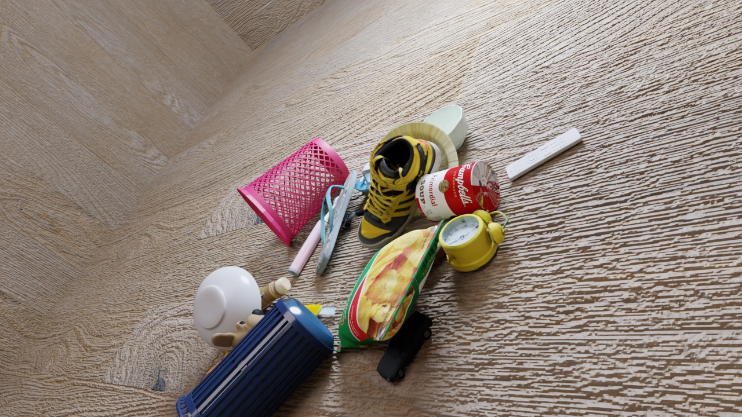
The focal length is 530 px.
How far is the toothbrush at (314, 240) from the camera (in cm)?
121.1
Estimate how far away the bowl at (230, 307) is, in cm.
111.2
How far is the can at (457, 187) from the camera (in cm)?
91.1
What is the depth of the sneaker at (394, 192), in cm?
97.5
